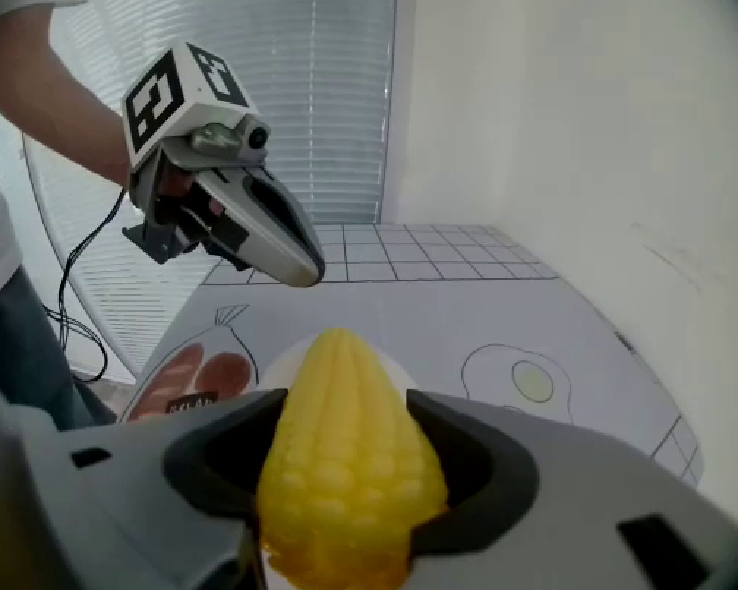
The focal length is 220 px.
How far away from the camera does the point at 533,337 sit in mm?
228

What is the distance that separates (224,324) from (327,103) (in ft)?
1.413

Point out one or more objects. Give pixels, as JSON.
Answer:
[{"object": "corn cob", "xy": [347, 479]}, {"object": "white plate", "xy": [287, 371]}]

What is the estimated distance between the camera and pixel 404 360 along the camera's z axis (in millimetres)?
199

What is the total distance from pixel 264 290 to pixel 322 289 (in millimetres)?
75

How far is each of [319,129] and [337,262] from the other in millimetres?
285

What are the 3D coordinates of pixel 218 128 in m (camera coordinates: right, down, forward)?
(-0.098, -0.112, 0.105)

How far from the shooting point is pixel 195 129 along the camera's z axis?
92 millimetres

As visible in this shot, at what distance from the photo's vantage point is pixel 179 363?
6.31 inches

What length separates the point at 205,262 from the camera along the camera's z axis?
465 millimetres

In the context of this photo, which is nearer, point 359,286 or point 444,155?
point 359,286

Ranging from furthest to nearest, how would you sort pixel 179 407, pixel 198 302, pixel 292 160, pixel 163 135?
pixel 292 160
pixel 198 302
pixel 179 407
pixel 163 135

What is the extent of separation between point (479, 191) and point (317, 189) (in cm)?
37.1

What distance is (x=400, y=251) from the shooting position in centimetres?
37.1

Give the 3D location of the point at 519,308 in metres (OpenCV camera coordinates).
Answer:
(0.201, 0.019, 0.270)

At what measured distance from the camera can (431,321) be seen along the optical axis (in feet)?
0.794

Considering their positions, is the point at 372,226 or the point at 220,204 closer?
the point at 220,204

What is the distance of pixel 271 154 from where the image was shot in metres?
0.375
